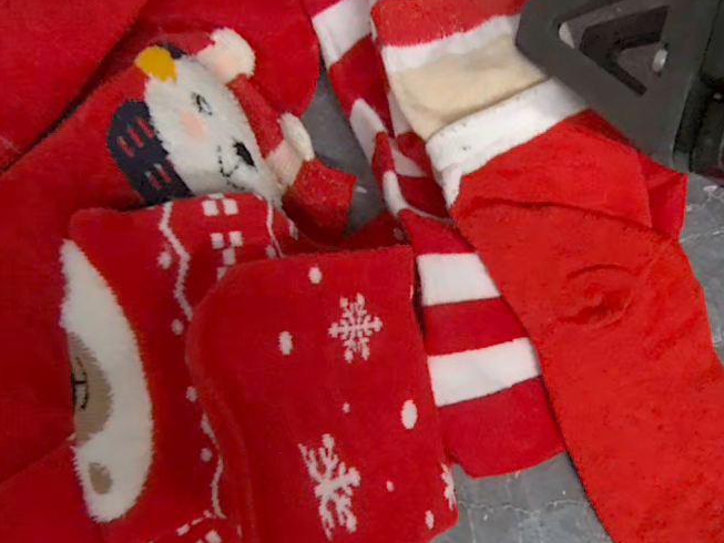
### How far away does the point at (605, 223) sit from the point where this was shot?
0.263 m

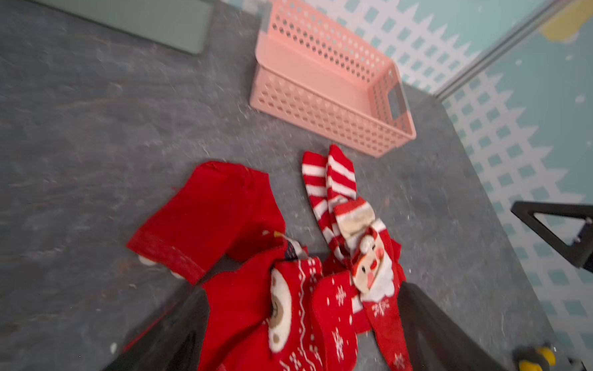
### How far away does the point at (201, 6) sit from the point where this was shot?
0.258 m

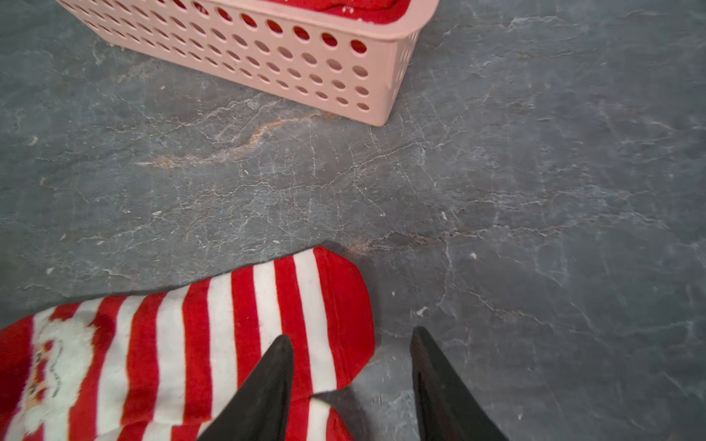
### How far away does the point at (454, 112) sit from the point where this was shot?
0.184 m

